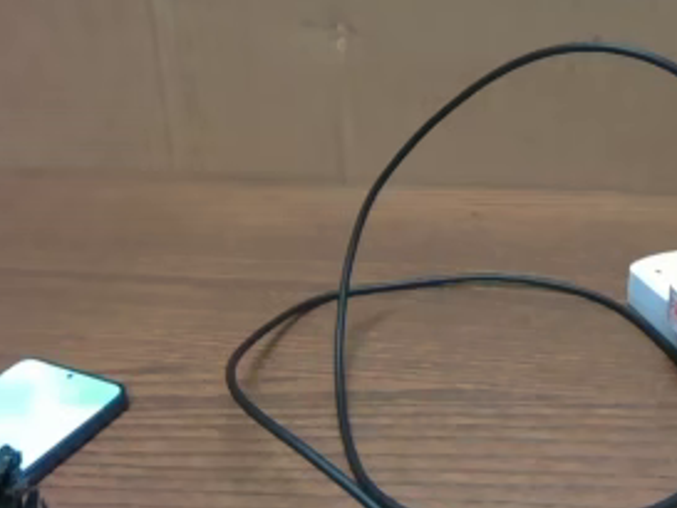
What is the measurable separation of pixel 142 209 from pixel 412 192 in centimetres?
20.8

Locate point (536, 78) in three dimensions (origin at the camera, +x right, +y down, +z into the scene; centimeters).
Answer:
(14.8, -13.1, 58.2)

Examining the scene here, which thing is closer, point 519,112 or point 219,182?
point 519,112

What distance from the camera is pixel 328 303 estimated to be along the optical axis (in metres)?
0.498

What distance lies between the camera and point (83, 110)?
0.697 meters

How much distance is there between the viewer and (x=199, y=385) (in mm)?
436

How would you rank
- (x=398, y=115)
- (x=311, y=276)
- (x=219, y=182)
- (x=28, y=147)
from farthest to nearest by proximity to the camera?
(x=28, y=147)
(x=219, y=182)
(x=398, y=115)
(x=311, y=276)

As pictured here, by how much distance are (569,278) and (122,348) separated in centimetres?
26.8

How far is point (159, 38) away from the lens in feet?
2.128

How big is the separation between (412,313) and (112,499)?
0.628ft

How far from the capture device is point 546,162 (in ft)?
2.004

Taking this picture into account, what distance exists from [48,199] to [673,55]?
495mm

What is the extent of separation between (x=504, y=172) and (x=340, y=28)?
168mm

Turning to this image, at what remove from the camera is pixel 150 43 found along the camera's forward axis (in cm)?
65.3

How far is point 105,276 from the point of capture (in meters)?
0.552

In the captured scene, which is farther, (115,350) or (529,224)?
(529,224)

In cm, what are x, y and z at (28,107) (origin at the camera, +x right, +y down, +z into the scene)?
(-25.6, -12.4, 71.0)

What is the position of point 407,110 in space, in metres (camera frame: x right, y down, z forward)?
(0.055, -0.112, 0.621)

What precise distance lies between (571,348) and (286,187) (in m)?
0.303

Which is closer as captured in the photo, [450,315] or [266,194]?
[450,315]

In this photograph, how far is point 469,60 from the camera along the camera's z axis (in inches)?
23.20

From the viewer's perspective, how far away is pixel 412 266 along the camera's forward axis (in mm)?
526

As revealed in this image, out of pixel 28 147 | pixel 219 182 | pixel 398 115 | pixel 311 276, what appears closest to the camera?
pixel 311 276
